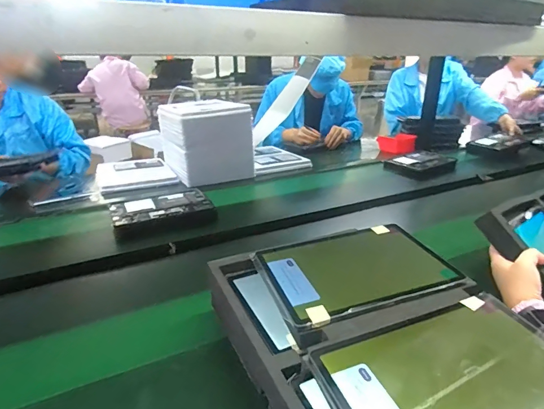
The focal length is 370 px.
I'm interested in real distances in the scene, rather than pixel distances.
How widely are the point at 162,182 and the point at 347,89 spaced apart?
0.972m

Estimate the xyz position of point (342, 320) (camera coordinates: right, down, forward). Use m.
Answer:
(0.084, 0.137, 0.437)

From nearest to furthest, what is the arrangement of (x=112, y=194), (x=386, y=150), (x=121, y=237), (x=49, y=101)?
(x=121, y=237) < (x=112, y=194) < (x=49, y=101) < (x=386, y=150)

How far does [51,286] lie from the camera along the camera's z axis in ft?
2.354

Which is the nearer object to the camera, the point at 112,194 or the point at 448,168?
the point at 112,194

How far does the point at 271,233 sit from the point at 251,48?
56.9cm

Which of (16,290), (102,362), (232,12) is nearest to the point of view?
(232,12)

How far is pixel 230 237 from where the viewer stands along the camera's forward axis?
902 millimetres

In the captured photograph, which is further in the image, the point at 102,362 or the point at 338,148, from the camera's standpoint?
the point at 338,148

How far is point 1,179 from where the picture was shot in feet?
3.930

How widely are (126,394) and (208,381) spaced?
10.7 centimetres

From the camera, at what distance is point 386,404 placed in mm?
337

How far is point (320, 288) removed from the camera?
560mm

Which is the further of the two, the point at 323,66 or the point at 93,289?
the point at 323,66

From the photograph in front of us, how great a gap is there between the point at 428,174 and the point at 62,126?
1358 millimetres

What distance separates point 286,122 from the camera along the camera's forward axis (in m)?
1.632

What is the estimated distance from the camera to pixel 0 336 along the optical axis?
0.678 metres

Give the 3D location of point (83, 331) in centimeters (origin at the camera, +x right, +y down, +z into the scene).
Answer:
(-29.3, 19.8, 57.2)

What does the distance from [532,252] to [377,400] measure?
0.340m

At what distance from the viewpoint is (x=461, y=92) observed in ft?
6.220

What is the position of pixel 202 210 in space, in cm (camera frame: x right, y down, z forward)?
(-18.3, 1.6, 97.8)

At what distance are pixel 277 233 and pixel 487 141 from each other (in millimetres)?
1135

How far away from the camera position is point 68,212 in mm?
1001
